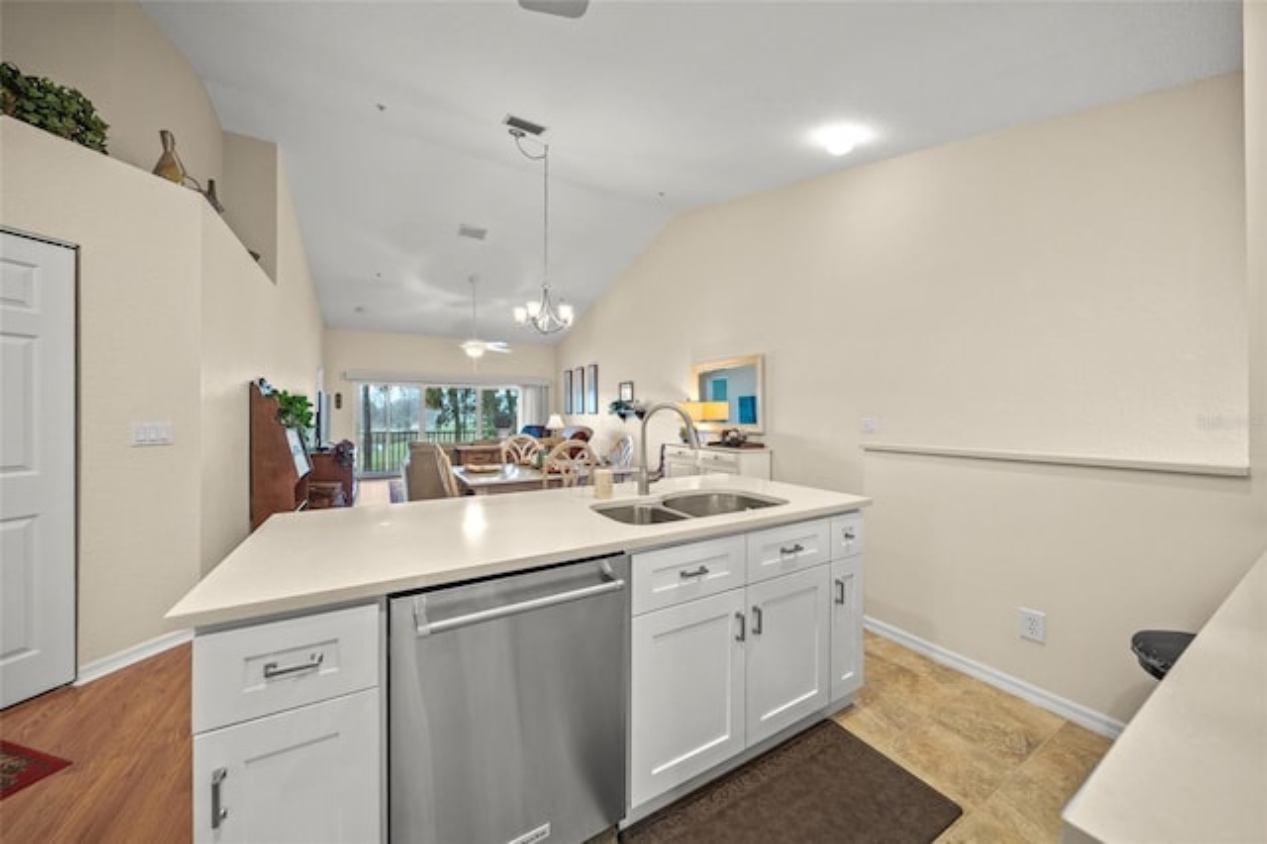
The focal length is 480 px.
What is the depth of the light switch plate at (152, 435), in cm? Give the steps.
Opposite edges: (132, 435), (173, 432)
Physical size ≈ 20.2 cm
Size in pixels = sqrt((173 - 132)^2 + (435 - 432)^2) = 41 px
Depth = focal length * physical size / size in pixels = 480 * 20.2 / 41 = 236.5 cm
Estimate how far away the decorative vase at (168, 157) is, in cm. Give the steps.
Opposite edges: (170, 130), (162, 178)
Physical size ≈ 25.9 cm
Size in pixels = sqrt((170 - 162)^2 + (178 - 130)^2) = 49 px
Depth = focal length * physical size / size in pixels = 480 * 25.9 / 49 = 253.7 cm
